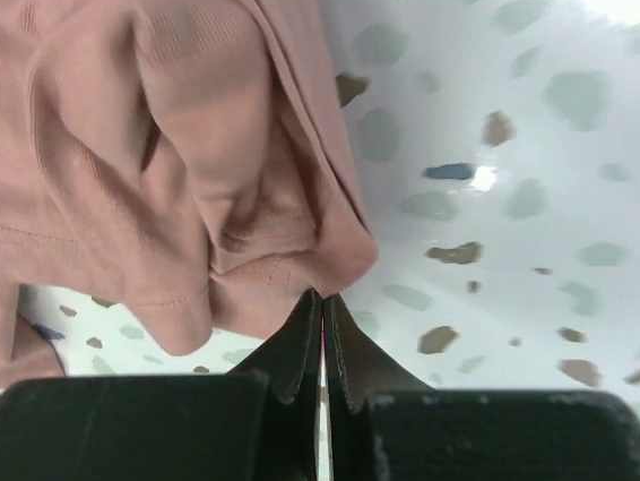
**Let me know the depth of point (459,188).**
Looks like 15.1 centimetres.

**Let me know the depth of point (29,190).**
Looks like 16.5 centimetres.

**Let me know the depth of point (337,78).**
Looks like 14.0 centimetres.

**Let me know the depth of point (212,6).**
Looks like 10.7 centimetres.

